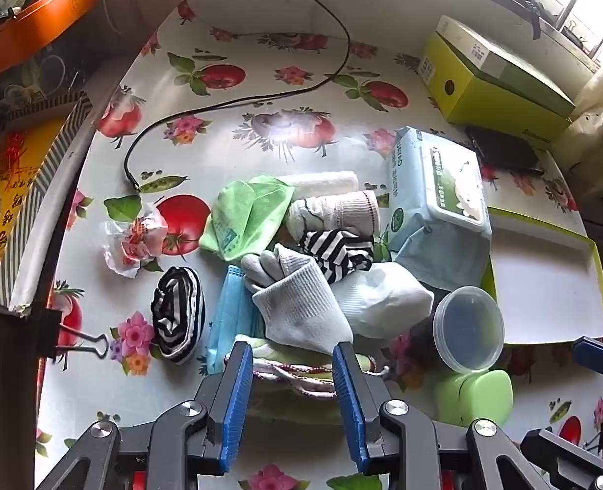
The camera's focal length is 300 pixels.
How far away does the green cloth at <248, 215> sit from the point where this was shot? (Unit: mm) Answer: The green cloth at <248, 215> sits about 261 mm away.
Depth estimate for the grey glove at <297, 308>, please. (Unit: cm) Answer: It's 19.9 cm away.
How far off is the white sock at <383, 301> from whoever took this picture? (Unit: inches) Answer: The camera is 8.5 in from the white sock at <383, 301>.
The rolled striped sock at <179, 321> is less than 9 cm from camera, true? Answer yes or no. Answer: No
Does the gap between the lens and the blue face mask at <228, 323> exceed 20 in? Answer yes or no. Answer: No
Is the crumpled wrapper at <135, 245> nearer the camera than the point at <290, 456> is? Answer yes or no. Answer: No
